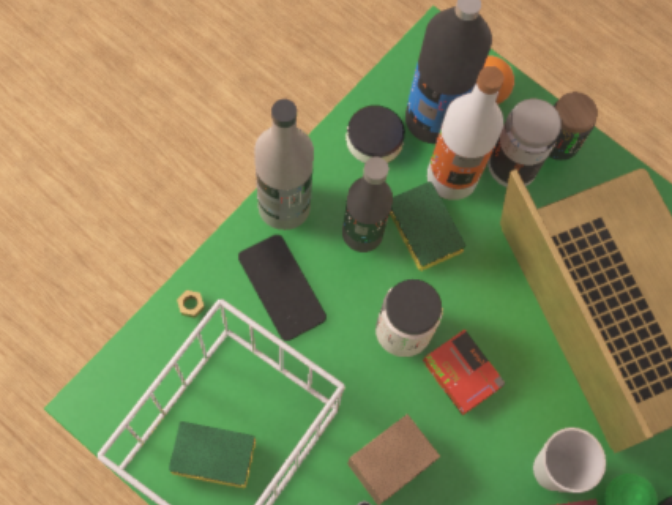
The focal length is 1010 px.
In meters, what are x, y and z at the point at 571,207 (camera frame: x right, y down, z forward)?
(0.346, -0.066, 1.466)

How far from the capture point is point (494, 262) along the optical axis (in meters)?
1.445

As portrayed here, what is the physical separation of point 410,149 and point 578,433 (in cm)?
48.5

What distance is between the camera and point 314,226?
1450mm

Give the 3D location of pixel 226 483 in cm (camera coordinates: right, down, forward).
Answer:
(-14.2, 29.9, 131.0)

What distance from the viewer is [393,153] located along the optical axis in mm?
1464

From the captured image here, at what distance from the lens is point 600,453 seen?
1.264 m

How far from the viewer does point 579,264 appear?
1.436 meters

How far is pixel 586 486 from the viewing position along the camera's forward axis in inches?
49.41

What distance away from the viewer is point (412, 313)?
128.2 cm

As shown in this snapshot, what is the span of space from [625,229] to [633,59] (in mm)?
1320

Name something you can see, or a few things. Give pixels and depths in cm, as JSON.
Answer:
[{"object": "cup", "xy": [570, 461], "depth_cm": 135.3}, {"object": "can", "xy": [376, 133], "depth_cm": 146.4}, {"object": "box", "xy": [393, 460], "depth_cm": 128.6}, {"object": "laptop", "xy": [628, 305], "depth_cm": 142.0}]

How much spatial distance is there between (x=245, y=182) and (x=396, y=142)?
105.3 centimetres

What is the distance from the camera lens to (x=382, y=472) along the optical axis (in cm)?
128.0

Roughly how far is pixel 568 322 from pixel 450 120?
0.302m
